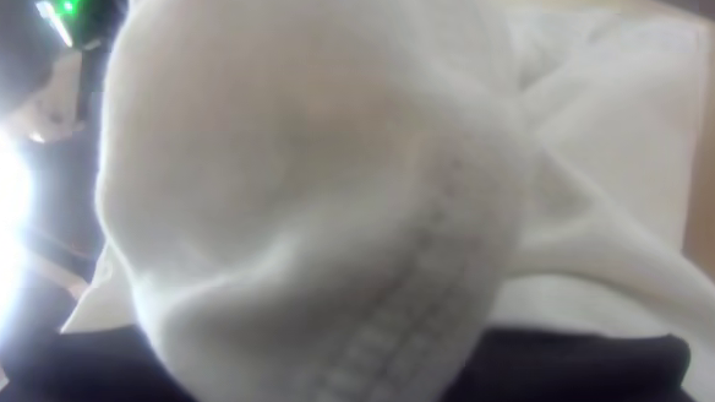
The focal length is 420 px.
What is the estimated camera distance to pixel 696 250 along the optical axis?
205 mm

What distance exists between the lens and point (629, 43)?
24.9 centimetres

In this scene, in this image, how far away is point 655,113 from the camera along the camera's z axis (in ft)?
0.744

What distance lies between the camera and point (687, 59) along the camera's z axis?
23.6cm

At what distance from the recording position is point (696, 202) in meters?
0.213

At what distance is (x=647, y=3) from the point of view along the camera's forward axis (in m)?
0.266

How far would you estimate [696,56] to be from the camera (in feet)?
0.756

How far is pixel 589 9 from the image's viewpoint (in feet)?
0.919

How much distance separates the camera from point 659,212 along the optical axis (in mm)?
208
